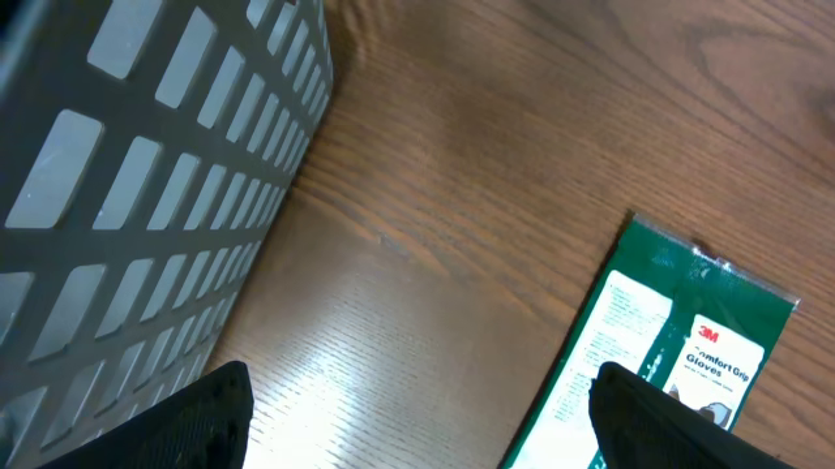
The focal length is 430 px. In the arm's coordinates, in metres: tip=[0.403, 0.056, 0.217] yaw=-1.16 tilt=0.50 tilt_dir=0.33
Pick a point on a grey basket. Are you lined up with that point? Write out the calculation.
Grey basket: pixel (166, 91)
Where the gripper would land: (407, 292)
Offset right in the image ≈ -0.065 m
Offset up in the image ≈ 0.071 m
Image right, in the arm's axes = (cos(yaw), sin(yaw)) = (cos(-1.16), sin(-1.16)) = (0.399, -0.917)
Image up, in the arm's axes = (-sin(yaw), cos(yaw)) = (0.917, 0.399)
Move = offset right * image right + offset up * image up = -0.065 * (0.399, -0.917) + 0.071 * (0.917, 0.399) = (0.039, 0.088) m
Goal = tip + move = (0.403, 0.056) + (0.039, 0.088) = (0.442, 0.144) m
Length of the move = sqrt(0.039^2 + 0.088^2) = 0.096 m
Lined up (within 0.02 m)? 0.096 >= 0.02, so no
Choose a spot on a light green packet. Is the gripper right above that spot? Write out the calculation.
Light green packet: pixel (683, 319)
Where the gripper would land: (407, 292)
Offset right in the image ≈ 0.206 m
Offset up in the image ≈ -0.018 m
Image right, in the arm's axes = (cos(yaw), sin(yaw)) = (cos(-1.16), sin(-1.16)) = (0.399, -0.917)
Image up, in the arm's axes = (-sin(yaw), cos(yaw)) = (0.917, 0.399)
Move = offset right * image right + offset up * image up = 0.206 * (0.399, -0.917) + (-0.018) * (0.917, 0.399) = (0.066, -0.196) m
Goal = tip + move = (0.403, 0.056) + (0.066, -0.196) = (0.469, -0.140) m
Length of the move = sqrt(0.066^2 + (-0.196)^2) = 0.207 m
Lined up (within 0.02 m)? 0.207 >= 0.02, so no
